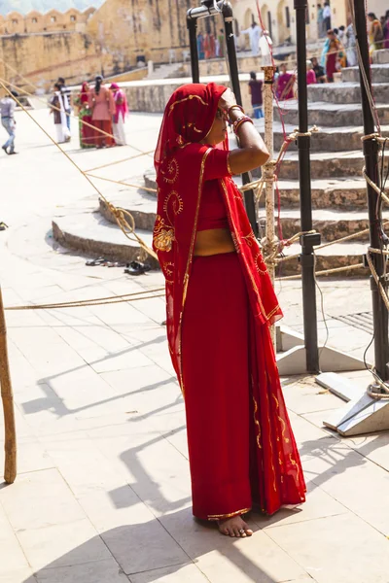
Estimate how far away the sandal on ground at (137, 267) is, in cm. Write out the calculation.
Endpoints: (124, 268), (149, 268)
Real span ≈ 23.3 cm
Span in the image = 149 - 124 = 25 px
Focal length ≈ 920 px
Depth = focal length · real span / span in the image = 920 · 23.3 / 25 = 857.4 cm
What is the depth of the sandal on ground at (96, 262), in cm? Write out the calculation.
Endpoints: (85, 262), (108, 261)
Real span ≈ 22.5 cm
Span in the image = √((108 - 85)² + (262 - 261)²) = 23 px
Depth = focal length · real span / span in the image = 920 · 22.5 / 23 = 900.0 cm
